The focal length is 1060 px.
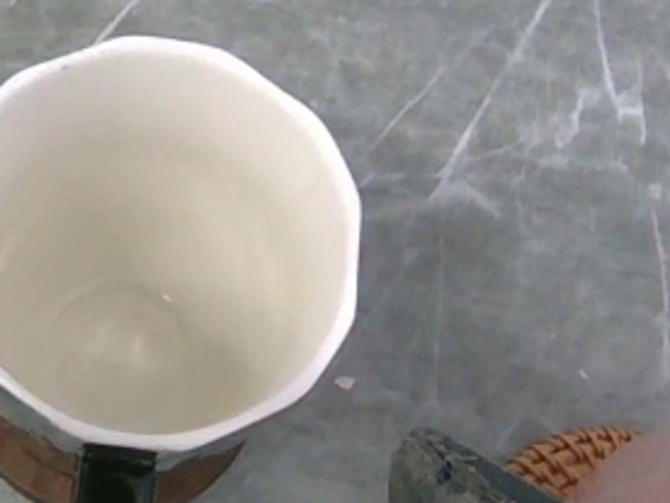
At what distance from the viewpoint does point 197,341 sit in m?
0.299

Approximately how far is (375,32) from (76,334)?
0.148 m

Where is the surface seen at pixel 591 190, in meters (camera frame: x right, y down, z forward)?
(0.081, -0.019, 0.369)

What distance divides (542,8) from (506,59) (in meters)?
0.025

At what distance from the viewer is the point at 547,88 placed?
37.8 cm

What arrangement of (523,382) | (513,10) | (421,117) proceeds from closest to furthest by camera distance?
(523,382)
(421,117)
(513,10)

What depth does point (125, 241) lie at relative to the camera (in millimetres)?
269

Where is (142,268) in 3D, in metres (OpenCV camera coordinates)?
(-0.053, 0.005, 0.285)

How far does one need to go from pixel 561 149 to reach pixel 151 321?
15.2 centimetres

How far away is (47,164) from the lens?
218mm

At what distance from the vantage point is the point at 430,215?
0.351 meters

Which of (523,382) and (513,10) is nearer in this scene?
(523,382)

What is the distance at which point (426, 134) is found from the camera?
1.184ft

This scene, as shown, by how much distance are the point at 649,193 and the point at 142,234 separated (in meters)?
0.185

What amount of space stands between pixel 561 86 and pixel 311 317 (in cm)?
19.2

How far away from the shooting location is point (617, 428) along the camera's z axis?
0.339 m

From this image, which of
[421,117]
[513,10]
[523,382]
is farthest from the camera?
[513,10]

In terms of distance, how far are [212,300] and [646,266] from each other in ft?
0.512

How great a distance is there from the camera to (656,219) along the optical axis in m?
0.371

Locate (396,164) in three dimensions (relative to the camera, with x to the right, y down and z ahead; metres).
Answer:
(0.018, -0.028, 0.354)

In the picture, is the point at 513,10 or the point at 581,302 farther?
the point at 513,10

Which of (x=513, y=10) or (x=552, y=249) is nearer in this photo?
(x=552, y=249)

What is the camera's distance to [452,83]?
0.370 meters
